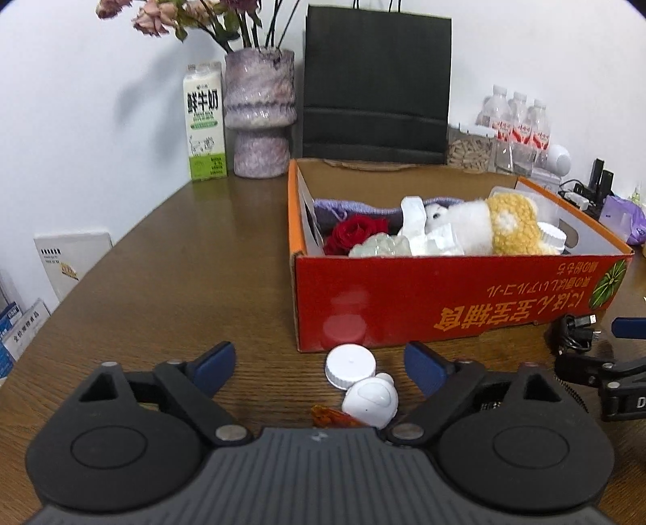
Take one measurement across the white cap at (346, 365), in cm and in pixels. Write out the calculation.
True size ≈ 3.0 cm
Opposite edges: (326, 377), (371, 352)
Size in pixels = √((371 - 326)² + (377 - 352)²) = 51 px
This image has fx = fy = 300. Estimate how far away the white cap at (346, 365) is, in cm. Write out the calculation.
Distance from the camera = focal length × true size / size in pixels = 300 × 3.0 / 51 = 17.6 cm
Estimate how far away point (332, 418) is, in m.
0.134
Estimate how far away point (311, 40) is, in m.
0.393
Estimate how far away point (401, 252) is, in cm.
18.4
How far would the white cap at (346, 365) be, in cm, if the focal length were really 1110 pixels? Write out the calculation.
Distance from the camera = focal length × true size / size in pixels = 1110 × 3.0 / 51 = 65.3 cm
